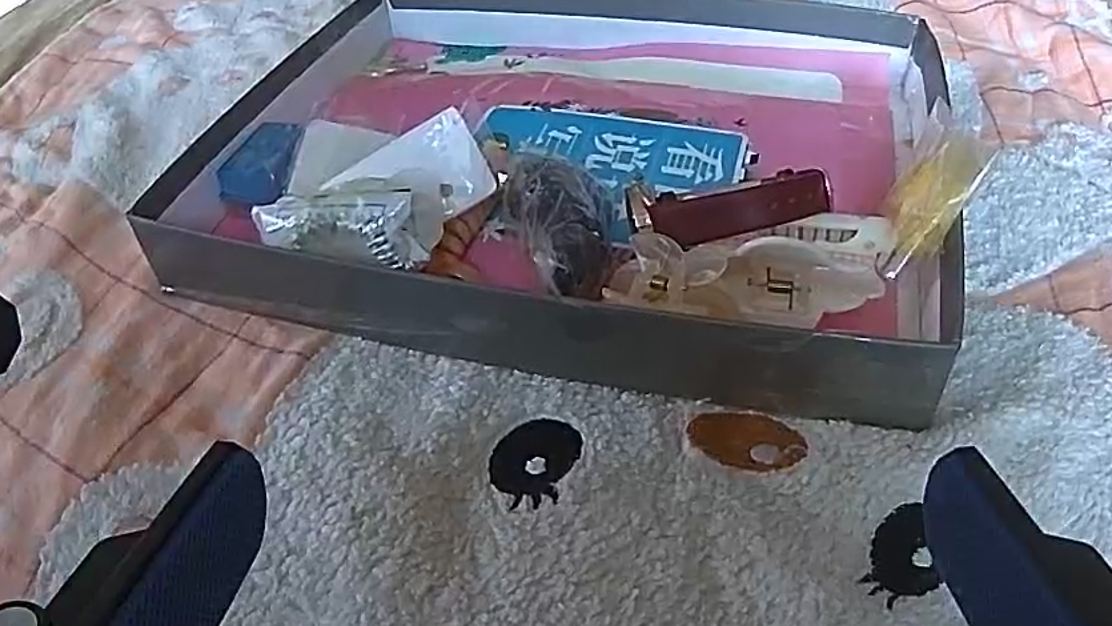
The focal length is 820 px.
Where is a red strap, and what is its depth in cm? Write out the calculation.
Position in the image: (750, 207)
Opposite edges: (651, 226), (831, 190)
Apparent span = √((831 - 651)² + (226 - 190)²) = 184 px
Actual span ≈ 6.4 cm
Distance from the camera = focal length · actual span / apparent span = 820 · 6.4 / 184 = 28.5 cm
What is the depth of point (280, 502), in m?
0.229
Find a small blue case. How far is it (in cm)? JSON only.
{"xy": [257, 163], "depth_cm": 33.3}
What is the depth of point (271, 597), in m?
0.202
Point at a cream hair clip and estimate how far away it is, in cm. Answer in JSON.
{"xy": [777, 287], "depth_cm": 26.2}
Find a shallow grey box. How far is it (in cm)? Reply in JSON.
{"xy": [537, 320], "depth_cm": 24.9}
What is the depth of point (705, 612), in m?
0.193
